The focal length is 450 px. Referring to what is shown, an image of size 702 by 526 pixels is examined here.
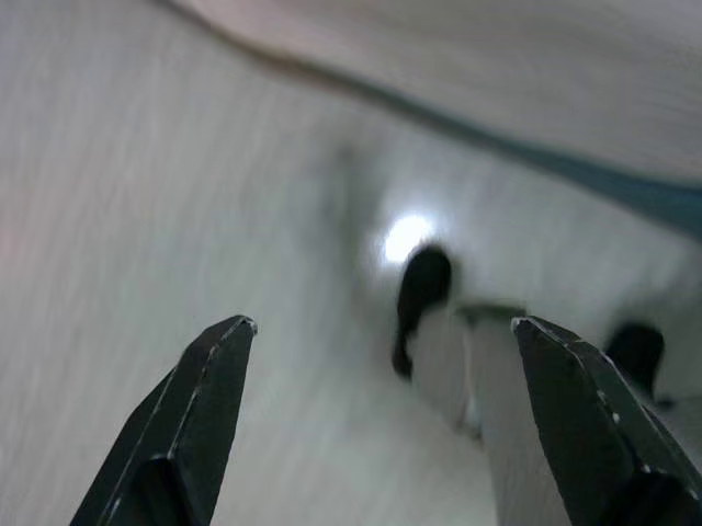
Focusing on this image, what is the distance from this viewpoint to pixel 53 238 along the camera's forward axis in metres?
0.662

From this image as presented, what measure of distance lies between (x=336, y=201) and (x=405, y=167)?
104mm

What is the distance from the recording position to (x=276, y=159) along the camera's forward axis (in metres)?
0.612

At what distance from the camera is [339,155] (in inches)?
23.64

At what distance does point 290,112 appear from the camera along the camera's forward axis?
602mm

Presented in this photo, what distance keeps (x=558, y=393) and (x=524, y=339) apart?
0.079ft

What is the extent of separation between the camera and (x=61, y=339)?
661 millimetres

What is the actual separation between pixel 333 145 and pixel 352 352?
0.942 feet

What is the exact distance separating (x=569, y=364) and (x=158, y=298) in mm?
642

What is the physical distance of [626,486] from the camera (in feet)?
0.228

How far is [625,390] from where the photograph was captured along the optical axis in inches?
3.19

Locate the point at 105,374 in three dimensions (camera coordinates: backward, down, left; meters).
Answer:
(-0.654, 0.166, 0.366)

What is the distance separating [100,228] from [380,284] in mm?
417

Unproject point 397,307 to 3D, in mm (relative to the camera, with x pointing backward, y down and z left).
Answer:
(-602, 61, -59)

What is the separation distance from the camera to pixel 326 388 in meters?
0.634

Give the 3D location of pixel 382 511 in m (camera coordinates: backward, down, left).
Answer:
(-0.648, 0.365, -0.042)

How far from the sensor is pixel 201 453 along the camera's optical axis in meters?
0.076

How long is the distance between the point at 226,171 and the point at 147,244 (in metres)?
0.161
